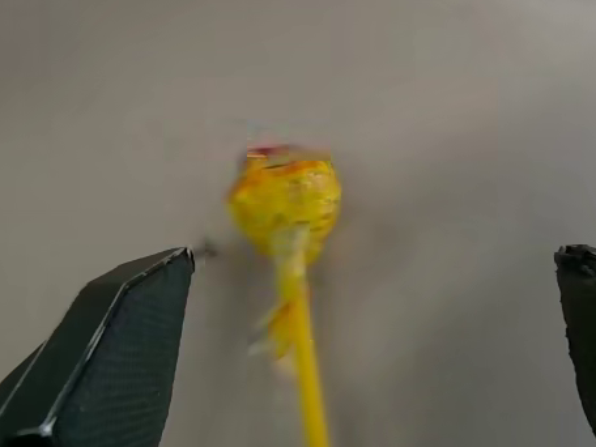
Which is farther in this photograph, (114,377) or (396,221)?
(396,221)

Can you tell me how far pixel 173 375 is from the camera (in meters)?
0.08

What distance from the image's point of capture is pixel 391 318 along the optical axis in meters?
0.11

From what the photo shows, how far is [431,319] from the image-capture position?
4.11 inches

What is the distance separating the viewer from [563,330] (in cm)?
9.4

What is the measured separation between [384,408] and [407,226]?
0.04m

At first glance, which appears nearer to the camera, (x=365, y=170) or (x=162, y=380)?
(x=162, y=380)

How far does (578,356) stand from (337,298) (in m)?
0.05

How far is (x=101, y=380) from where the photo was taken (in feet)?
0.21

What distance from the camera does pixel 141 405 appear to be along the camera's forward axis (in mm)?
73

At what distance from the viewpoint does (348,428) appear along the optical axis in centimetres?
9.2

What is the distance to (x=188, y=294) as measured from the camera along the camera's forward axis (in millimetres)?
110

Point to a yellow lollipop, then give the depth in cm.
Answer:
[285, 199], 11.3 cm

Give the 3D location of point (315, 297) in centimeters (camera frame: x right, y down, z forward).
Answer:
(0.4, 1.6, 11.0)

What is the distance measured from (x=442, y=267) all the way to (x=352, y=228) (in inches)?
0.88

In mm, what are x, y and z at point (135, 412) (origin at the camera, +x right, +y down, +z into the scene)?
(-22, 26, 72)

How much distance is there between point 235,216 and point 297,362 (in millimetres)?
36

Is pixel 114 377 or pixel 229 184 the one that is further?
pixel 229 184
